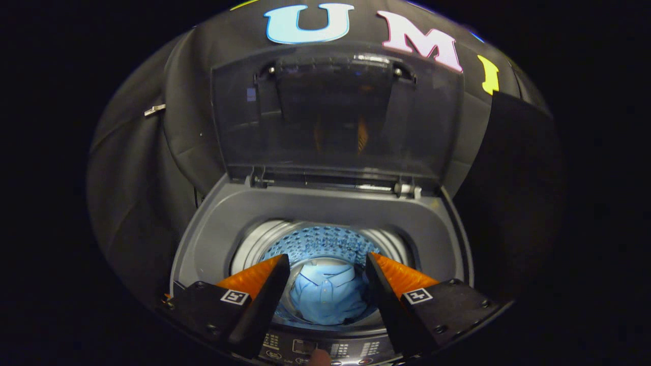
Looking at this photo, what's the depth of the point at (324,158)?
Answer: Approximately 215 millimeters.
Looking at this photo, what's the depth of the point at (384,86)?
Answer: Approximately 145 millimeters.
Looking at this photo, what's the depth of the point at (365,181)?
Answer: Approximately 226 millimeters.
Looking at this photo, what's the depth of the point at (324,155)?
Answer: Approximately 212 millimeters.
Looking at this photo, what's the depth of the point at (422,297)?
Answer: Approximately 61 millimeters.
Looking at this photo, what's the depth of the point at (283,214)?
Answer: Approximately 249 millimeters.
